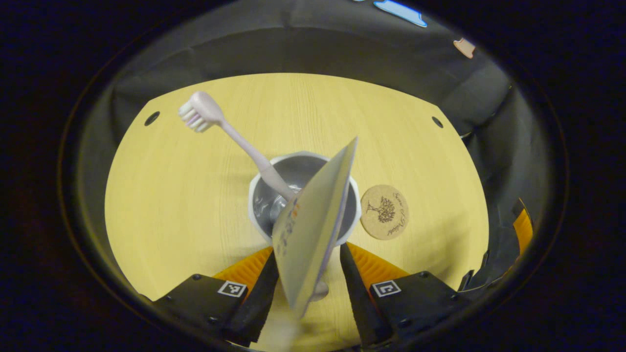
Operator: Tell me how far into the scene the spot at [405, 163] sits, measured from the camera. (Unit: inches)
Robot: The camera is 11.5 in from the spot at [405, 163].
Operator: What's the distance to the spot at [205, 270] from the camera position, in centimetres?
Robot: It's 14.8 cm away.
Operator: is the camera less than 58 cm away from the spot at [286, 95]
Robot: yes
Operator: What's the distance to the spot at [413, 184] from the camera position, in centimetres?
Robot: I'd estimate 27.4 cm.
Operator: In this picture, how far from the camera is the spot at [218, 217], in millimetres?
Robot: Roughly 190 mm from the viewpoint.
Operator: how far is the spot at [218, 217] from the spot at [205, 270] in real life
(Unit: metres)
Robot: I'd say 0.100 m.
